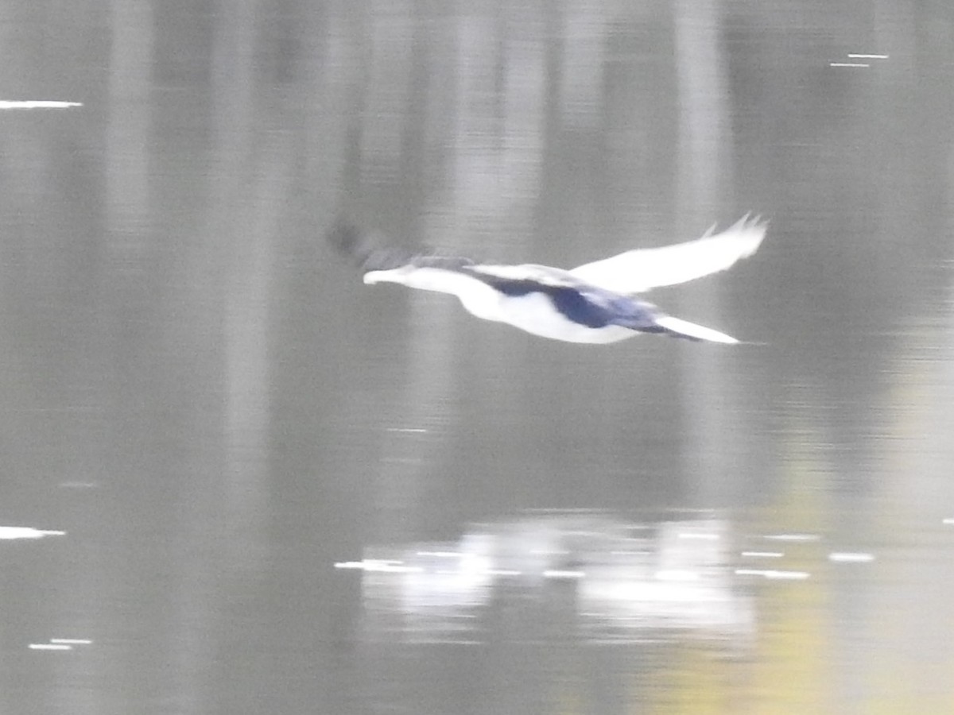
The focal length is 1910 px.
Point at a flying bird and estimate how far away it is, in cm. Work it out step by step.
Pixel: (561, 290)
Opposite edges: (366, 278), (748, 256)
Size in the image = sqrt((748 - 366)**2 + (278 - 256)**2) = 383 px
True size ~ 73.0 cm
Distance = focal length * true size / size in the image = 1910 * 73.0 / 383 = 364.0 cm
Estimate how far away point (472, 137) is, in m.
3.95
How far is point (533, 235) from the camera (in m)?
3.78
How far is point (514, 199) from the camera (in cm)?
385.3
